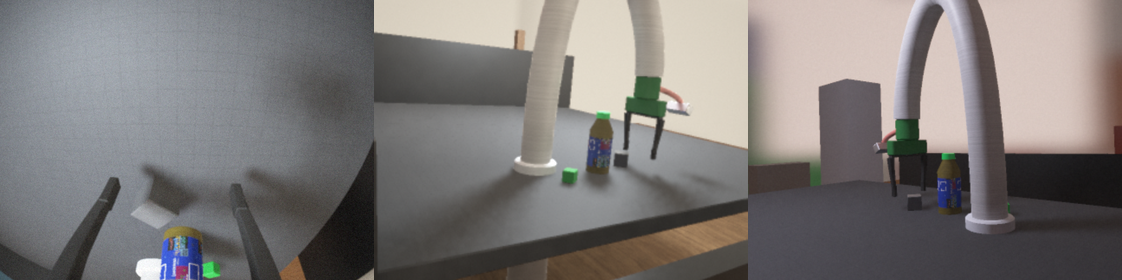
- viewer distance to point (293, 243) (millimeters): 252
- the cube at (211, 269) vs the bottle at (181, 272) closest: bottle
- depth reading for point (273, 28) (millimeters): 106
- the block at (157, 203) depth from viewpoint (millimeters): 148
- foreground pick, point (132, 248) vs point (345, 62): point (345, 62)
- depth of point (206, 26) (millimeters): 110
